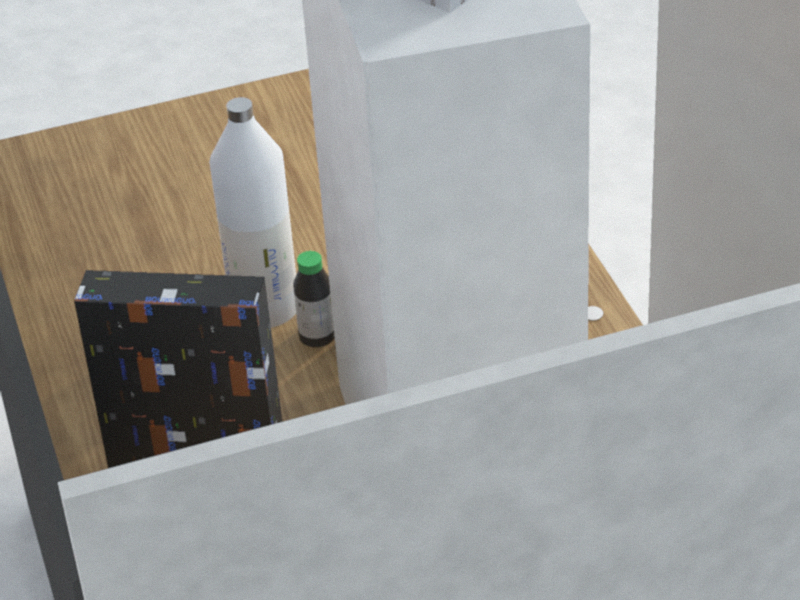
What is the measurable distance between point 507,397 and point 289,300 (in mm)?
931

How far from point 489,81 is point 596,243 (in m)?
2.018

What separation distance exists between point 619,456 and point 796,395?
167 millimetres

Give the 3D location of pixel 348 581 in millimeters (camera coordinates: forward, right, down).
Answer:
(1734, -44, 239)

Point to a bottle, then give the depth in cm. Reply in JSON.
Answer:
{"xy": [254, 208], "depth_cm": 244.5}

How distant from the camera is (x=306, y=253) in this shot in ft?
8.137

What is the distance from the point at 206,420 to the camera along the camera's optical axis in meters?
2.256

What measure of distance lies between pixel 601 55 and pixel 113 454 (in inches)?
87.71

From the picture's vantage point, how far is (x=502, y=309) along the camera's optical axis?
6.537ft

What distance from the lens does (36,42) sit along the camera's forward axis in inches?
175.04

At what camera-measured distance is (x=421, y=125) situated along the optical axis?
6.009 ft

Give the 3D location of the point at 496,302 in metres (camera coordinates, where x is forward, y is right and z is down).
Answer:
(1.985, 0.094, 0.002)

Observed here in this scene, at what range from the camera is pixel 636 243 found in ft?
12.493

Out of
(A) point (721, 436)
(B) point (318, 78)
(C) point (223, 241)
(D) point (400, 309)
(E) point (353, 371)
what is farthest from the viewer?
(C) point (223, 241)

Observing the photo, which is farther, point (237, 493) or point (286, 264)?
point (286, 264)

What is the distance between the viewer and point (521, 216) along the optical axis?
1924mm

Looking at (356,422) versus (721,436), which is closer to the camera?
(356,422)

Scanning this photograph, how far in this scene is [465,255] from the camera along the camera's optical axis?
76.32 inches
